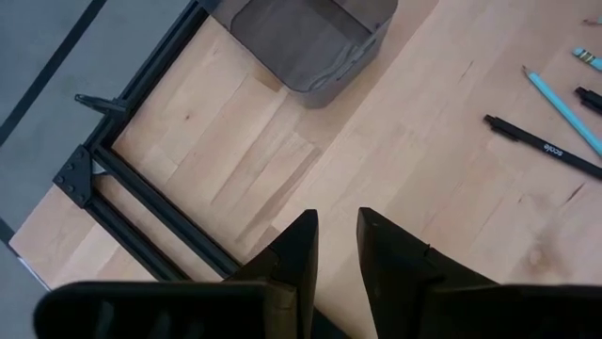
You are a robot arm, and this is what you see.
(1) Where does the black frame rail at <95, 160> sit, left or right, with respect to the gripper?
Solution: Left, no doubt.
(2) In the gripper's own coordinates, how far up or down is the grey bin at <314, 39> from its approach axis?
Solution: Looks like 82 mm up.
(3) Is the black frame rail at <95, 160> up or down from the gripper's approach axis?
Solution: Move the gripper down.
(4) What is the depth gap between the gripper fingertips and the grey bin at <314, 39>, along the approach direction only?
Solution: Something like 315 mm.
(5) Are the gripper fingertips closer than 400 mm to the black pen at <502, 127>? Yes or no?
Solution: yes
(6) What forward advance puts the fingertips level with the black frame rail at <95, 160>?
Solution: 270 mm or so.
